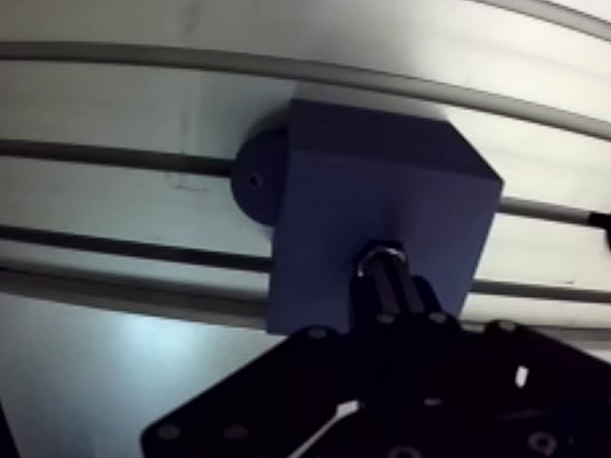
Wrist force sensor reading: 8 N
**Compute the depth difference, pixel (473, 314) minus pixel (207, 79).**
6.5 cm

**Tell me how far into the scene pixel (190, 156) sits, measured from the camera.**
24.2 cm

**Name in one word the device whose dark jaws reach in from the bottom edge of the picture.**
Gripper

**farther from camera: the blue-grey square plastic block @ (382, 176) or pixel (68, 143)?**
pixel (68, 143)

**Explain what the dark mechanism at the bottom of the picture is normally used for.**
It is normally used for gripping and holding objects.

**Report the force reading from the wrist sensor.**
The wrist force sensor reads 8 N.

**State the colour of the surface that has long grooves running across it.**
The grooved surface is silvery grey.

